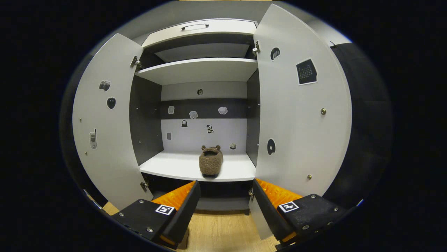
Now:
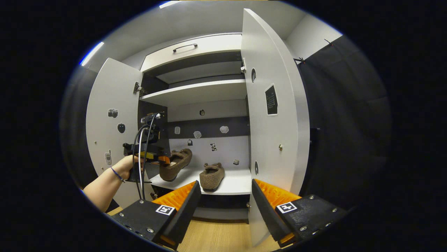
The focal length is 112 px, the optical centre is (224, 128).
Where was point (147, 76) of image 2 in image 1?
[146, 51]
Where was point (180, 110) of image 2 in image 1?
[176, 89]
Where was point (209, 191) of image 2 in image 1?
[209, 178]
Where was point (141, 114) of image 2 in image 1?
[135, 90]
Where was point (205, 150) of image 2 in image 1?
[200, 132]
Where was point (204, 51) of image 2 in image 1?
[215, 31]
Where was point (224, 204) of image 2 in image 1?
[223, 193]
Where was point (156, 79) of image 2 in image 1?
[154, 56]
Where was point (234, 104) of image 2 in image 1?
[234, 86]
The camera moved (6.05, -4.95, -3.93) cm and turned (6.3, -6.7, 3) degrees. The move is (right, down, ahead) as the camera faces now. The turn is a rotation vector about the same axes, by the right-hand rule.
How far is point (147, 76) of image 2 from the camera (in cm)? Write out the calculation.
Match in image 1: (146, 51)
Lens distortion: too large to triangulate
Depth by eye ≈ 45.8 cm
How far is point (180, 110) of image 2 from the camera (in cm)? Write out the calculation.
Match in image 1: (176, 89)
Lens distortion: too large to triangulate
Depth by eye ≈ 69.0 cm
